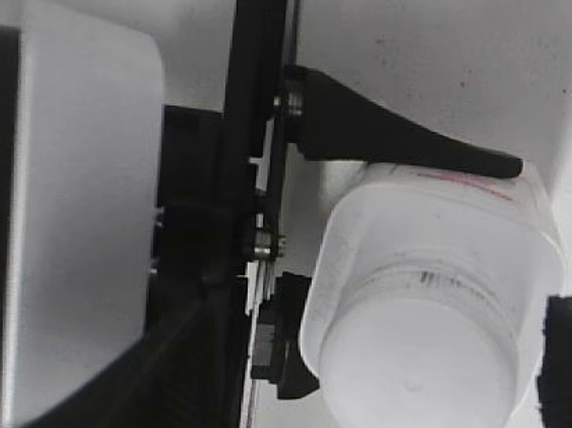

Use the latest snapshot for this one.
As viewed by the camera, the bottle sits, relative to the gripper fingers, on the right.
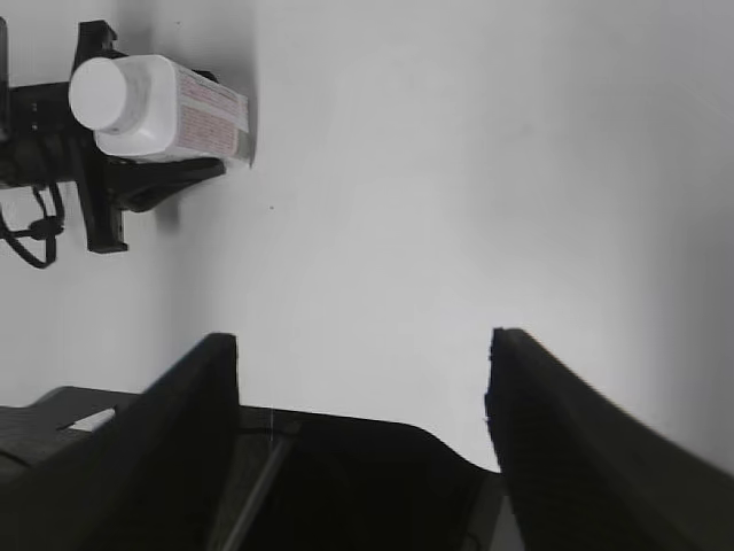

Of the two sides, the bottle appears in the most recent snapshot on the left.
